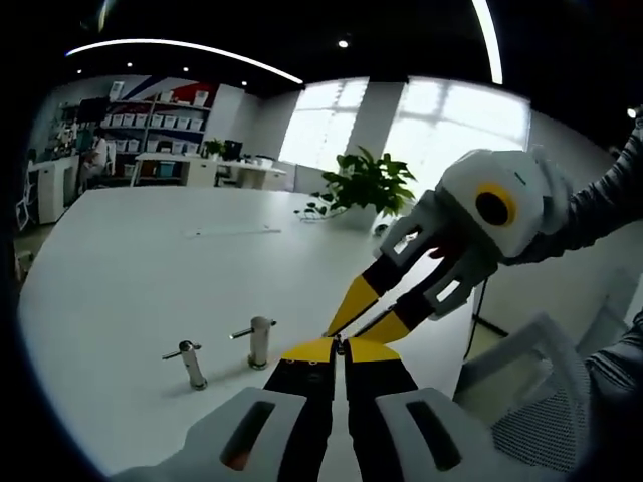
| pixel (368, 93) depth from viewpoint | 2746 mm |
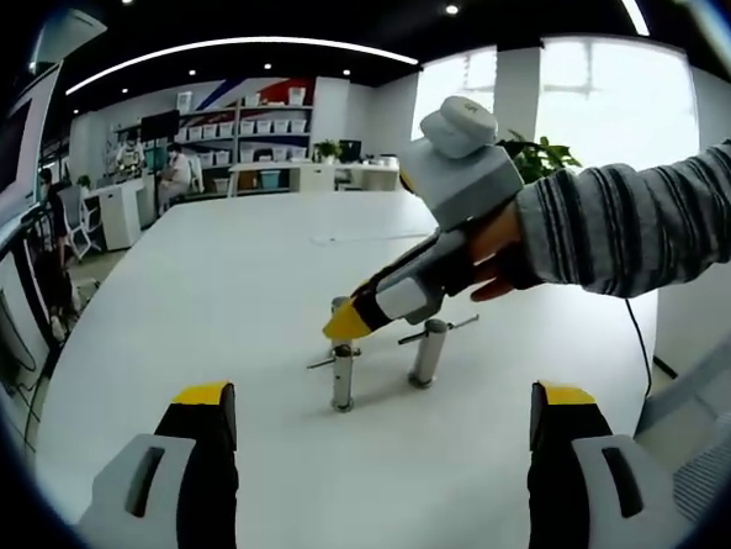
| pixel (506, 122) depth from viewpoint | 2351 mm |
